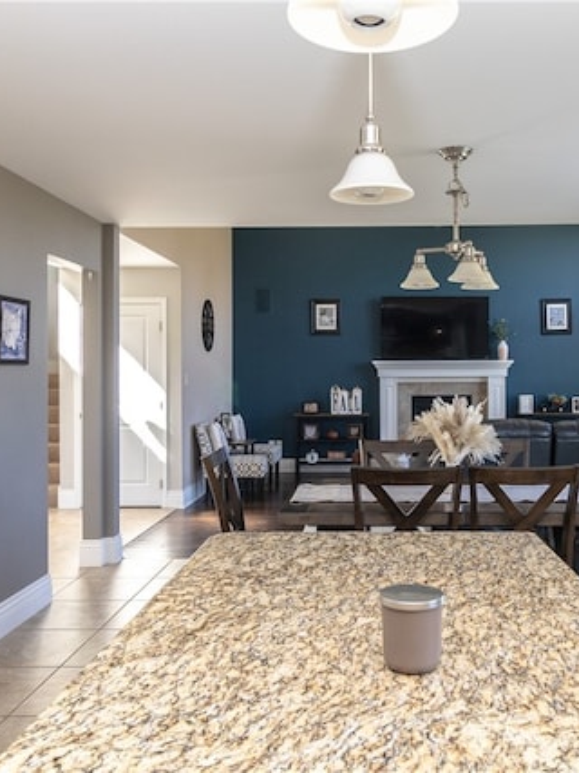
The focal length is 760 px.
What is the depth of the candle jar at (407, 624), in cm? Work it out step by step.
Endpoints: (411, 583), (411, 675)
Actual span ≈ 12.0 cm
Span in pixels = 675 - 583 = 92 px
Distance from the camera = focal length × actual span / span in pixels = 760 × 12.0 / 92 = 99.1 cm
